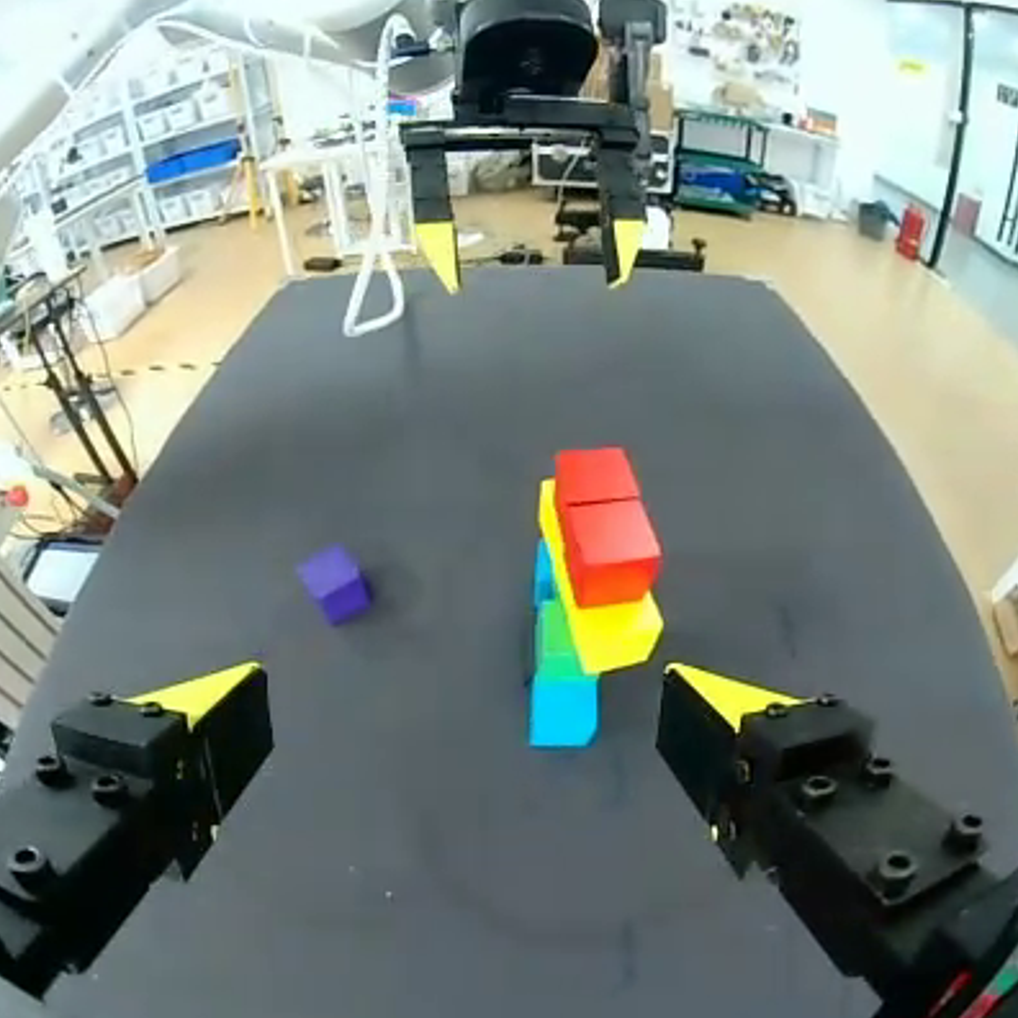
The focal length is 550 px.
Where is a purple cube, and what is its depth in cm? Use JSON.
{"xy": [338, 582], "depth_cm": 29.9}
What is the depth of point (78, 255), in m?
3.554
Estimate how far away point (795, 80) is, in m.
2.931
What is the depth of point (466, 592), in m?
0.326
